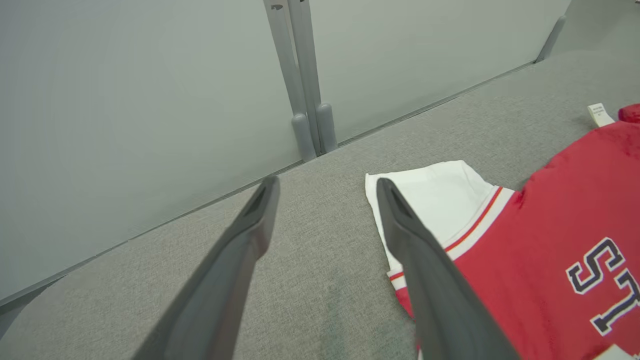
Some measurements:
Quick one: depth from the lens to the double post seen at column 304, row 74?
53.1 cm

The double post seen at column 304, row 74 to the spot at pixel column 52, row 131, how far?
46.1 cm

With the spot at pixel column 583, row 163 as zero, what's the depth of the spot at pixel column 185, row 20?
10.6 cm

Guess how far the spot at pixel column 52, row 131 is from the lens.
38.5 cm

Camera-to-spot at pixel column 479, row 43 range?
69.6 cm

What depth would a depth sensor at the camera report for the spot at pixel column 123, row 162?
47.9 cm

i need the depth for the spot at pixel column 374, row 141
34.3 cm

